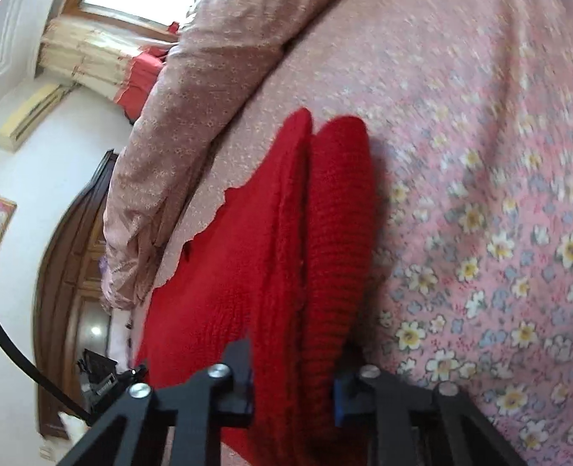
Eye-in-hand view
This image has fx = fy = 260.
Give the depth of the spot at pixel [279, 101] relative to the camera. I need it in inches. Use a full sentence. The spot at pixel [279, 101] has a depth from the camera of 10.6 inches.
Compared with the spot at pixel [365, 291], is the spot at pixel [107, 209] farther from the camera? Yes.
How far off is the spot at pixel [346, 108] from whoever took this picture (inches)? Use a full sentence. Looking through the camera, the spot at pixel [346, 108] is about 6.6 inches away.
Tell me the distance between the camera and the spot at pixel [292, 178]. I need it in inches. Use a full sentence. The camera depth at the spot at pixel [292, 178] is 4.3 inches.
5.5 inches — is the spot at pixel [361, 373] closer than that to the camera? Yes.
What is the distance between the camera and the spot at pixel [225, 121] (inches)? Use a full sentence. The distance from the camera to the spot at pixel [225, 121] is 14.9 inches.
